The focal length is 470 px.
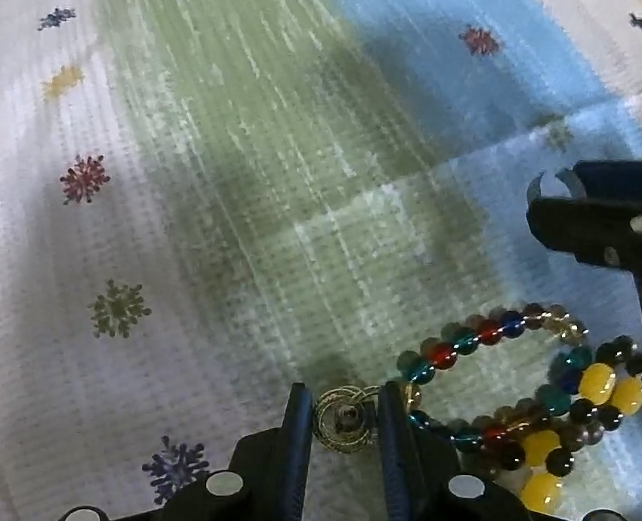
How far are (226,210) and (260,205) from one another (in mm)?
12

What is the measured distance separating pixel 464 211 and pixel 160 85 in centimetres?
13.7

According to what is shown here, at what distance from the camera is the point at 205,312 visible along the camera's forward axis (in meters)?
0.150

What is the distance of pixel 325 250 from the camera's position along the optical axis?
0.524ft

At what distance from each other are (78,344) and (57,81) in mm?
130

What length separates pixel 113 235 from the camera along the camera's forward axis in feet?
0.521

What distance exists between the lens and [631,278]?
0.160 metres

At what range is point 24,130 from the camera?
17.5 cm

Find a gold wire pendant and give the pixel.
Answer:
(345, 426)

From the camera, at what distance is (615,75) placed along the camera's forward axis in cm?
20.1

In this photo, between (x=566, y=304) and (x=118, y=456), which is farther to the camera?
(x=566, y=304)

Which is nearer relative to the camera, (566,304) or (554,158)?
(566,304)

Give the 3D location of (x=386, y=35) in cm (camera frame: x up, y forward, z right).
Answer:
(10.6, 19.8, 2.9)

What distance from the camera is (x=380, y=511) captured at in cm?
13.0

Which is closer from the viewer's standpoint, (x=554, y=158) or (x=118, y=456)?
(x=118, y=456)

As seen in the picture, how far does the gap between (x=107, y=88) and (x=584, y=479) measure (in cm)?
25.0

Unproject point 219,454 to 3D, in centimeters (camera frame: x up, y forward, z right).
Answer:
(-6.0, 13.3, -3.2)

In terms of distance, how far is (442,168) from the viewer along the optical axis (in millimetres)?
173
